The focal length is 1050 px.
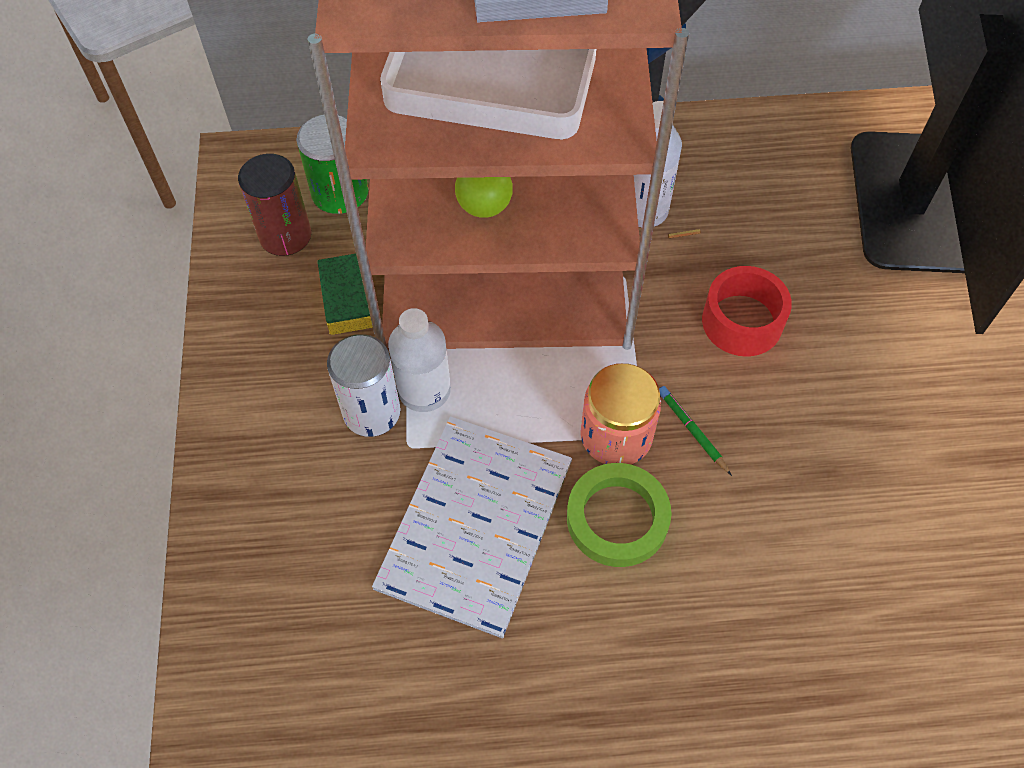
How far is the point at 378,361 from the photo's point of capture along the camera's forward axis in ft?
3.61

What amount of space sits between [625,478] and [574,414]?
4.18 inches

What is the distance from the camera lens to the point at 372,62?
3.375 feet

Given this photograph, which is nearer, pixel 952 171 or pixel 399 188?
pixel 399 188

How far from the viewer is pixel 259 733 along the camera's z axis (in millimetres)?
1036

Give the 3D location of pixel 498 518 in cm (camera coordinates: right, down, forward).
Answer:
(-1.5, 14.5, 113.3)

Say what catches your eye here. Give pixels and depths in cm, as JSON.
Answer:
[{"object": "can", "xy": [364, 384], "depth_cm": 108.8}, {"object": "monitor", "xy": [961, 148], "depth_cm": 122.1}]

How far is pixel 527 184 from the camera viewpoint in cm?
115.1

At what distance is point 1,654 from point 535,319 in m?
1.24

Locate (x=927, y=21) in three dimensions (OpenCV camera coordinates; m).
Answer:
(0.538, -0.469, 1.360)

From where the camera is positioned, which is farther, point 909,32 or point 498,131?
point 909,32

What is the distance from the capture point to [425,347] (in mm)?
1109

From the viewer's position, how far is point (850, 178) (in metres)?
1.37

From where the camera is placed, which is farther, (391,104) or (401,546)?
(401,546)

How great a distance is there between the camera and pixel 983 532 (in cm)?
113.4

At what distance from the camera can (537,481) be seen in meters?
1.15

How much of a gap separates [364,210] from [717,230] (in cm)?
45.1
